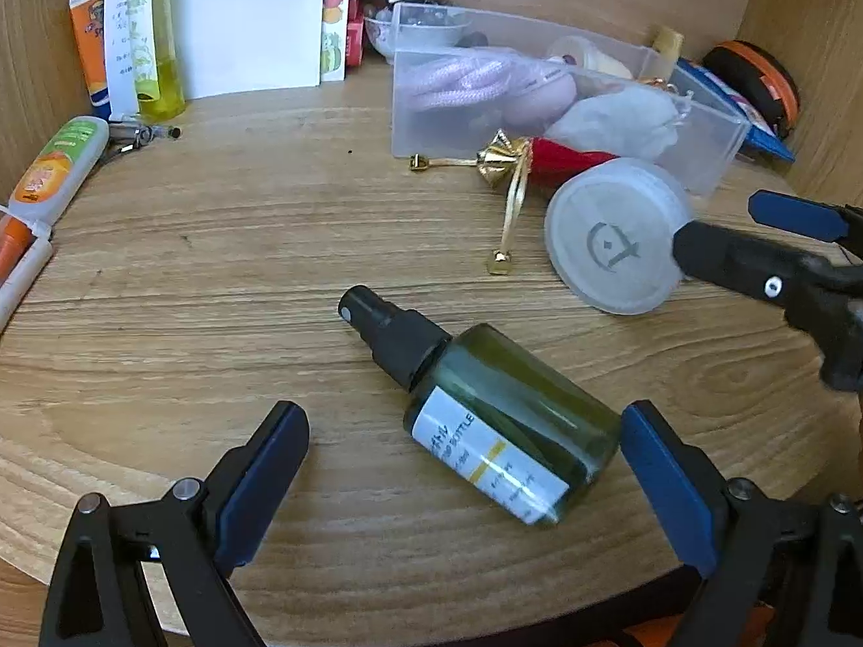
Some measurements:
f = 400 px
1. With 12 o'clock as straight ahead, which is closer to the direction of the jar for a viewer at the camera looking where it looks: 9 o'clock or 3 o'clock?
3 o'clock
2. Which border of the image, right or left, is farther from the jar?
left
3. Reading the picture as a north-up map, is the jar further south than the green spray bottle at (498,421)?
no
